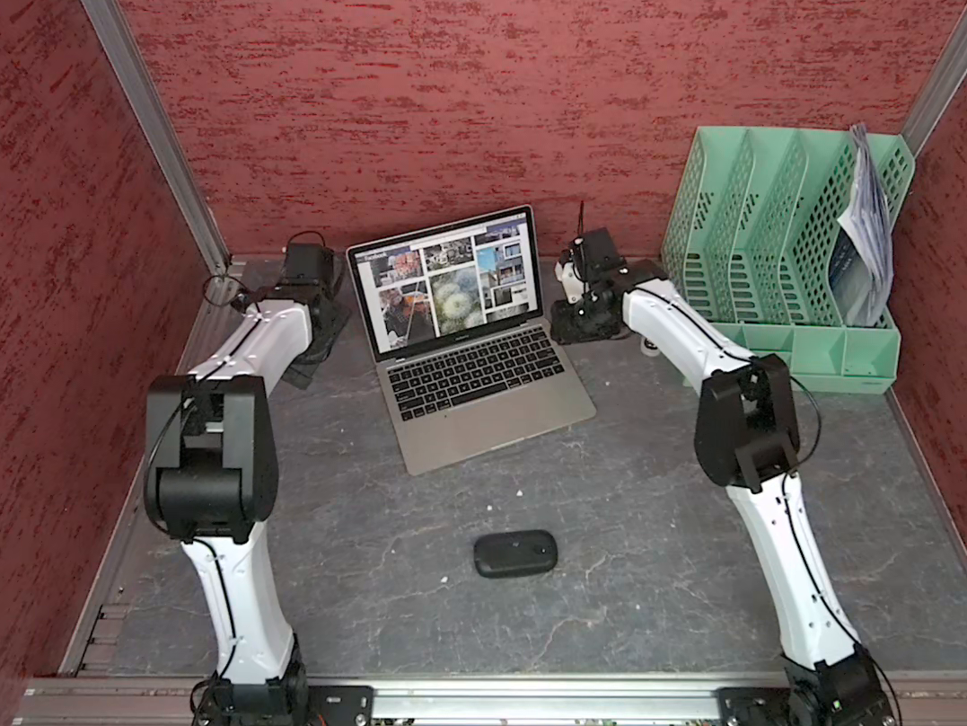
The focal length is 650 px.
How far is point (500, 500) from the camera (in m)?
0.929
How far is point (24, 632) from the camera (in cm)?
77.2
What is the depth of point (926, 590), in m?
0.857
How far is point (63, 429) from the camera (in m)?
0.834
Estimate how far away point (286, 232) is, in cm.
121.6
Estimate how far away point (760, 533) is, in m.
0.682
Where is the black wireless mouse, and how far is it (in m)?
(506, 552), 0.868 m
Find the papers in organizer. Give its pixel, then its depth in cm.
(862, 261), 96.2 cm
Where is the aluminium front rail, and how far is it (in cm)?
(487, 725), 77.1 cm
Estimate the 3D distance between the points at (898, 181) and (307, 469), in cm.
102.3
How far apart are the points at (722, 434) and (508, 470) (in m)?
0.386
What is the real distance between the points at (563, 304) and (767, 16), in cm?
49.5
